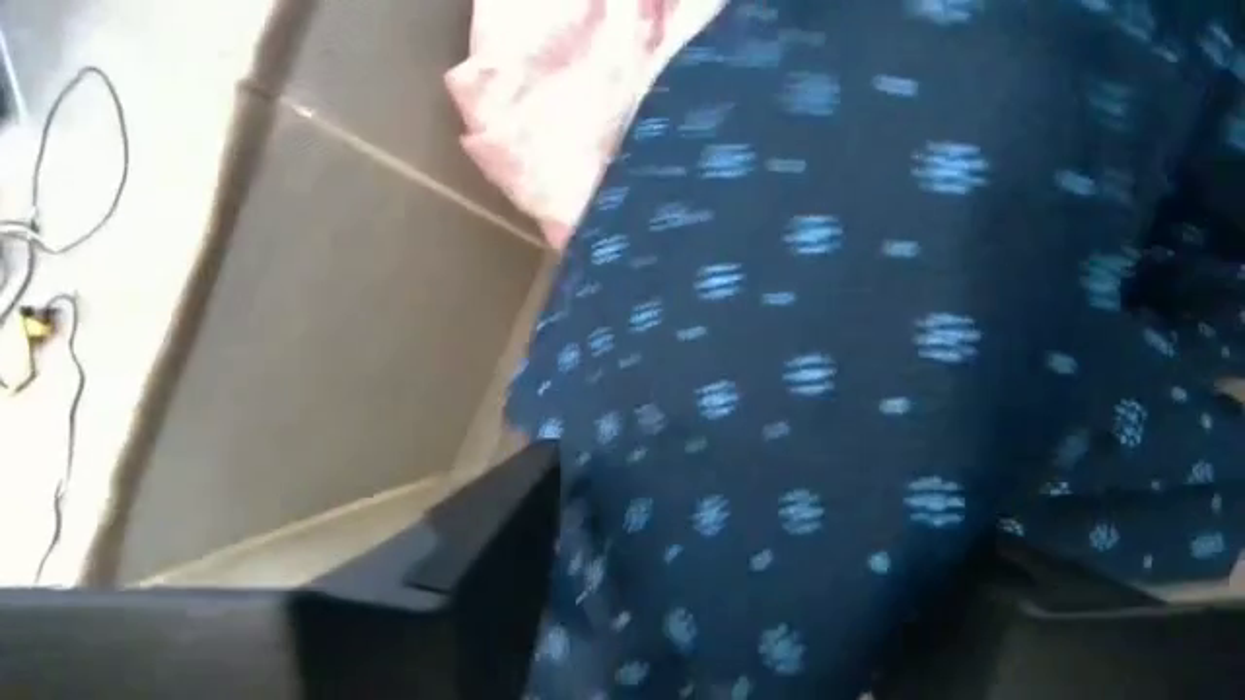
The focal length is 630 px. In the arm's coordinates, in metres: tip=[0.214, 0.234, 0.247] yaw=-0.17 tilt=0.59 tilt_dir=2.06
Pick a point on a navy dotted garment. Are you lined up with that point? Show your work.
Navy dotted garment: pixel (888, 333)
Spot straight below the gripper: (686, 466)
Gap right in the image ~ 0.034 m
Gap up in the image ~ 0.017 m
Image right, in the arm's axes = (cos(yaw), sin(yaw)) = (cos(-0.17), sin(-0.17)) = (0.986, -0.169)
Image up, in the arm's axes = (-sin(yaw), cos(yaw)) = (0.169, 0.986)
Move = gap right * image right + gap up * image up = 0.034 * (0.986, -0.169) + 0.017 * (0.169, 0.986) = (0.036, 0.011) m
New position = tip + move = (0.214, 0.234) + (0.036, 0.011) = (0.250, 0.245) m
Distance to move = sqrt(0.036**2 + 0.011**2) = 0.038 m
Lined up (within 0.02 m)? 0.038 >= 0.02, so no
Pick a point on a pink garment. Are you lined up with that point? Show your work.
Pink garment: pixel (551, 80)
Spot straight below the gripper: (686, 466)
Gap right in the image ~ -0.049 m
Gap up in the image ~ 0.100 m
Image right, in the arm's axes = (cos(yaw), sin(yaw)) = (cos(-0.17), sin(-0.17)) = (0.986, -0.169)
Image up, in the arm's axes = (-sin(yaw), cos(yaw)) = (0.169, 0.986)
Move = gap right * image right + gap up * image up = -0.049 * (0.986, -0.169) + 0.100 * (0.169, 0.986) = (-0.031, 0.107) m
New position = tip + move = (0.214, 0.234) + (-0.031, 0.107) = (0.183, 0.341) m
Distance to move = sqrt((-0.031)**2 + 0.107**2) = 0.111 m
Lined up (within 0.02 m)? 0.111 >= 0.02, so no
